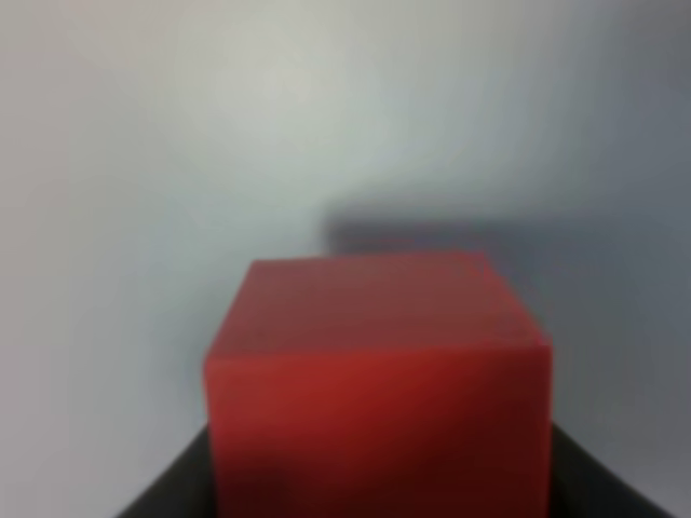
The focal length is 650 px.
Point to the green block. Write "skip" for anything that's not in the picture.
skip
